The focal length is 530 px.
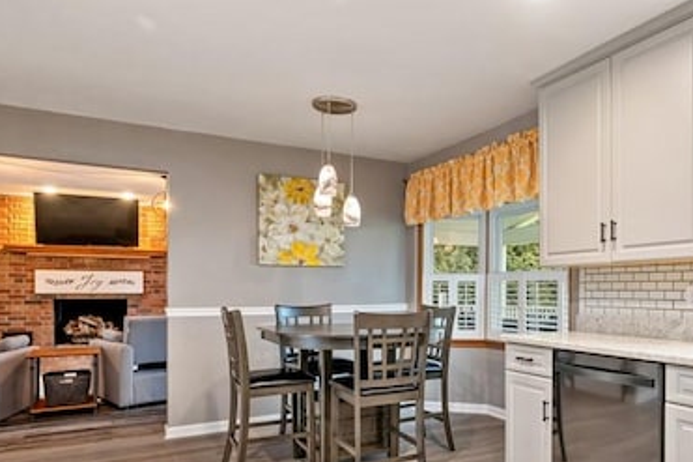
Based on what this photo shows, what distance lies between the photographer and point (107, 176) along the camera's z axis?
6.80 meters

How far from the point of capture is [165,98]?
156 inches

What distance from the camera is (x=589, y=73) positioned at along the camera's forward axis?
2.79 metres

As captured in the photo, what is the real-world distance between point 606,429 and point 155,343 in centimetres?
451

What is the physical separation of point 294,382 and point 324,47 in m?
1.94

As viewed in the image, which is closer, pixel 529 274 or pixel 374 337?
pixel 374 337

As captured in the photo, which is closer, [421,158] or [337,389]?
[337,389]

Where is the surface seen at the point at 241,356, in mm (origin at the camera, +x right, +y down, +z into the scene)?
(-589, 740, 3199)

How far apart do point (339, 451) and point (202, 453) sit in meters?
1.05

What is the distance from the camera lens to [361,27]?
2.77 meters

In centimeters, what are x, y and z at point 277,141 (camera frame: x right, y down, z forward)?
(-55, -75, 489)

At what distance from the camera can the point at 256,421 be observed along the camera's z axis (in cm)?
446

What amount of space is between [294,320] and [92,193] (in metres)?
4.80

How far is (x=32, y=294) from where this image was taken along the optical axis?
7.72 metres

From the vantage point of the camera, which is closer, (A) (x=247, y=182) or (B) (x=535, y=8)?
(B) (x=535, y=8)

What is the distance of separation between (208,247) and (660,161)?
350cm

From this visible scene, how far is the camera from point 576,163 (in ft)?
9.31

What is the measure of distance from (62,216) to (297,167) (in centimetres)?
426

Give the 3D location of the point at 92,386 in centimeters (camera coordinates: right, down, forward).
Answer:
(-236, 150, 543)

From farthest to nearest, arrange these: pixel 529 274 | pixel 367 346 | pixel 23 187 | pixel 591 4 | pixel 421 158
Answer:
pixel 23 187 > pixel 421 158 > pixel 529 274 > pixel 367 346 > pixel 591 4

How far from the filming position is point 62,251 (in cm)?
779

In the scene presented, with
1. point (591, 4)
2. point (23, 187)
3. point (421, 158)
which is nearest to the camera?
point (591, 4)

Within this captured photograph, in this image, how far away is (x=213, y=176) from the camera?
4.77 meters
